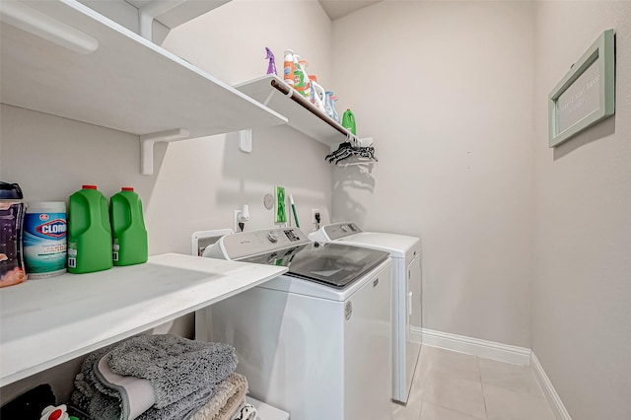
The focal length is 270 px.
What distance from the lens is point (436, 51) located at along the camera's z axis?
7.75ft

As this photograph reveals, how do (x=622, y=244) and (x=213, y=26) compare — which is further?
(x=213, y=26)

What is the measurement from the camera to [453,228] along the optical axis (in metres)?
2.31

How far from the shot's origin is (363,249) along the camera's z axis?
159 cm

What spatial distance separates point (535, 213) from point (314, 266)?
6.23ft

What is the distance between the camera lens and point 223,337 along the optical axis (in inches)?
43.5

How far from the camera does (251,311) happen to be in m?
1.05

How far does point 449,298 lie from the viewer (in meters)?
2.32

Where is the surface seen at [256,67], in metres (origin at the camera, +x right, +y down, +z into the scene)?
(-0.37, -0.90, 1.68)

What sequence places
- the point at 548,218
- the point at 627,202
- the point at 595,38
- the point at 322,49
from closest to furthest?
the point at 627,202, the point at 595,38, the point at 548,218, the point at 322,49

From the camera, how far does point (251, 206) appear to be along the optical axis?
161cm

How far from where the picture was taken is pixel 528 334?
209 cm

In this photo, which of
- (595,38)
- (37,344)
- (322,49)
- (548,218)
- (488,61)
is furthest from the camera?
(322,49)

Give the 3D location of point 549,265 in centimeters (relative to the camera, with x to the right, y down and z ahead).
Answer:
(152, 36, 172)

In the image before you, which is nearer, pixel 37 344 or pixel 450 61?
pixel 37 344

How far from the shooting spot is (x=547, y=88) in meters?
1.78

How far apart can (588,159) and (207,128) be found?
67.8 inches

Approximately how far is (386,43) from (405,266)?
2.15 meters

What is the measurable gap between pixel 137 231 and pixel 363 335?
36.3 inches

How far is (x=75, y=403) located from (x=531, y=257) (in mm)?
2723

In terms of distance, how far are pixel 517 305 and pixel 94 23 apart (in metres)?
2.81

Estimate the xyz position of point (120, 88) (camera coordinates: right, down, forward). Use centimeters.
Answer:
(-48, -30, 65)

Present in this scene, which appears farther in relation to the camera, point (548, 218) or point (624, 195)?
point (548, 218)
